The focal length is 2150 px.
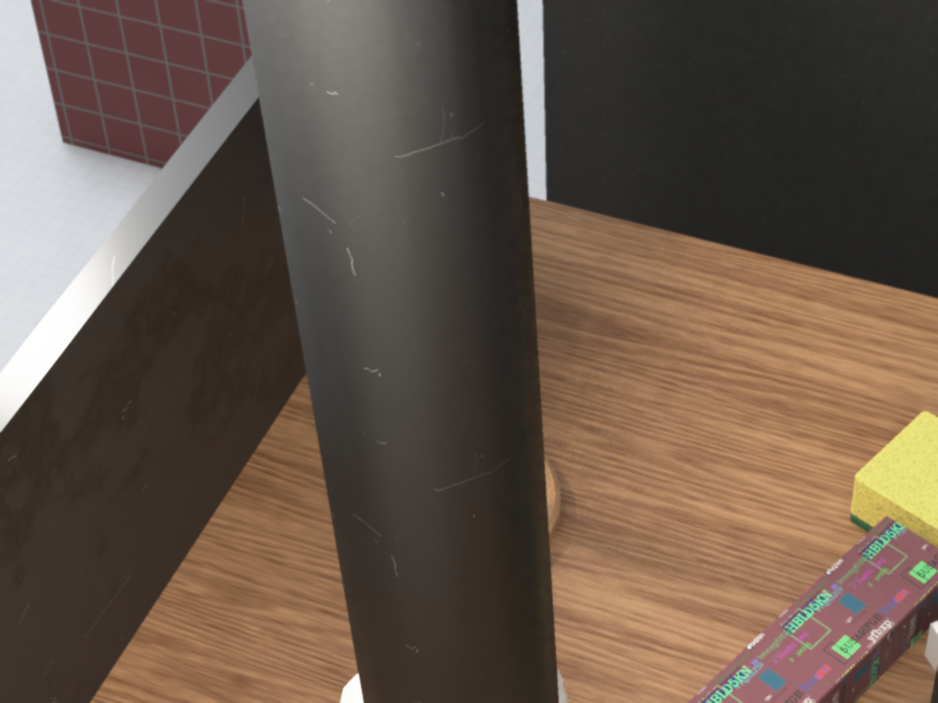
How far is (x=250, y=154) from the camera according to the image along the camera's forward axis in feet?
3.801

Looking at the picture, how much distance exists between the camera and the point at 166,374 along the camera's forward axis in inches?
44.55

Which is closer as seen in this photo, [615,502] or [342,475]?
[342,475]

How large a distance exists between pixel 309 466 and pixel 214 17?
4.329 ft

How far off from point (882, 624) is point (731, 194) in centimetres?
62.0

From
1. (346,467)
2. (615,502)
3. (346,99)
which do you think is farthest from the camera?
(615,502)

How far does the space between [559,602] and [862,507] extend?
0.178 metres

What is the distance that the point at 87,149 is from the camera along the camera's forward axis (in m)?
2.743

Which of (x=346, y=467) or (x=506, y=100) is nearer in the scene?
(x=506, y=100)

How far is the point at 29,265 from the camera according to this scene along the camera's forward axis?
8.510 ft

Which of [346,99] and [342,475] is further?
[342,475]

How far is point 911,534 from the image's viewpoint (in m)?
1.158

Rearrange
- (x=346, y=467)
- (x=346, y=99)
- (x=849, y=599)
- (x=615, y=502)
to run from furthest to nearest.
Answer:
1. (x=615, y=502)
2. (x=849, y=599)
3. (x=346, y=467)
4. (x=346, y=99)

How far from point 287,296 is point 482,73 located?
0.627 meters

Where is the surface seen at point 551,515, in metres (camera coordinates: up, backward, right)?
(-0.092, -1.209, 0.047)

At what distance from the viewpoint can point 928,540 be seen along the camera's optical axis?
1.172 meters

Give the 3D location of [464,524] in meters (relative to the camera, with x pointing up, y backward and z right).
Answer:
(-0.063, -0.774, -0.002)

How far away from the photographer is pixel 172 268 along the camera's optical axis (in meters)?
1.106

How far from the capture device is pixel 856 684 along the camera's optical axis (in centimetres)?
111.5

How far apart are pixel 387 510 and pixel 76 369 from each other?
31.6 cm

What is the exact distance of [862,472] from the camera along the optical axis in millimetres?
1189

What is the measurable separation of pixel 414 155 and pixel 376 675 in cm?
28.1

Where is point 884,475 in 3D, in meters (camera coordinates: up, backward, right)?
(-0.068, -1.187, 0.230)
